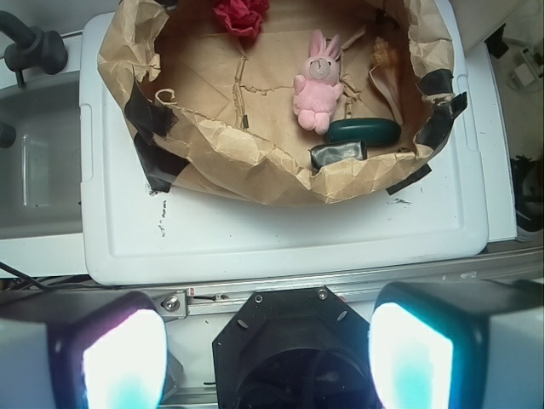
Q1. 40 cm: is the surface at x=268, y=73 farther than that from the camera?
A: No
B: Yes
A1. A

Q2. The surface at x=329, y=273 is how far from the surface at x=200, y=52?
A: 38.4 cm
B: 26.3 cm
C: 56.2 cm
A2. B

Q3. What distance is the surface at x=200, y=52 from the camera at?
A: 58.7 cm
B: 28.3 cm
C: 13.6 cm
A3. B

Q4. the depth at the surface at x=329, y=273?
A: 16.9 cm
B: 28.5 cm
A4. B

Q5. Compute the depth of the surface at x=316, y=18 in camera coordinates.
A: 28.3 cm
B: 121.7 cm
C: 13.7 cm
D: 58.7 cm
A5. A

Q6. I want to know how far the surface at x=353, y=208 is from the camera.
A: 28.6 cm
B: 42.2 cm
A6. A

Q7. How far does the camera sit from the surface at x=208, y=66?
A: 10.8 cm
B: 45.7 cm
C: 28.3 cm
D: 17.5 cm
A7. C

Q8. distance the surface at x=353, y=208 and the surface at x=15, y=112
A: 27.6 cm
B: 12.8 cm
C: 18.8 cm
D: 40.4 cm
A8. D

